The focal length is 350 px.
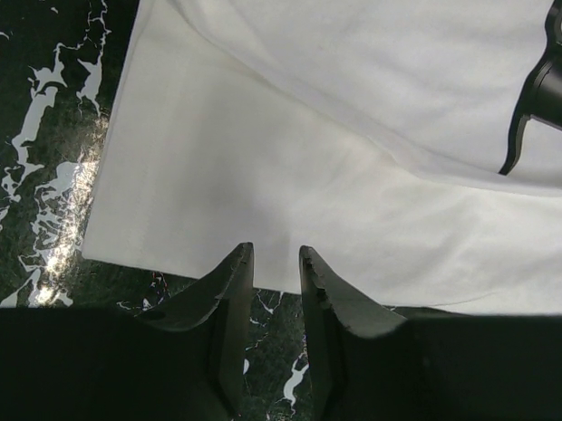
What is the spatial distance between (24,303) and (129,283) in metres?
0.044

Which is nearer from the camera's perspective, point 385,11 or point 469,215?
point 385,11

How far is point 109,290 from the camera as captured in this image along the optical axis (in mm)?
162

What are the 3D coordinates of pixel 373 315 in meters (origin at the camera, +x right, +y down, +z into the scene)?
(0.019, 0.022, 0.073)

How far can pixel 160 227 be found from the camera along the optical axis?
0.162 meters

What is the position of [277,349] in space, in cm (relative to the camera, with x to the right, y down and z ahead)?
(-0.2, 7.6, 19.2)

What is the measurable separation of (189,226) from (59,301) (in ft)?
0.219

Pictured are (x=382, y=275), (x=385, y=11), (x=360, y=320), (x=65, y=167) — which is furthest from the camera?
(x=382, y=275)

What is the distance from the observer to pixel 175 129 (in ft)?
0.509

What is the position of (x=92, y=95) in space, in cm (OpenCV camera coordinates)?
(-7.8, -4.8, 14.5)

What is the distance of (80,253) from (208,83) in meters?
0.095

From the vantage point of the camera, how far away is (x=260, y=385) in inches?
7.63

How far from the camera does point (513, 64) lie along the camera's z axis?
19.4 cm

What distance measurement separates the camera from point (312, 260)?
125 millimetres

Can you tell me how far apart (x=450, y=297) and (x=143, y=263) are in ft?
0.565

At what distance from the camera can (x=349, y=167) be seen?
0.587 ft

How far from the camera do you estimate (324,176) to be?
177 mm

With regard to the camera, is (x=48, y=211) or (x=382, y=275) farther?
(x=382, y=275)

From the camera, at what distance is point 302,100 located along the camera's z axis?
0.167 m

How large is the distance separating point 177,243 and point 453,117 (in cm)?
15.8

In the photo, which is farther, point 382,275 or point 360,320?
point 382,275

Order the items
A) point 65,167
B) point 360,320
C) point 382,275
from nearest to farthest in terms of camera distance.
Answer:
point 360,320 < point 65,167 < point 382,275

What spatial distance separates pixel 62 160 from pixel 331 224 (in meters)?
0.126
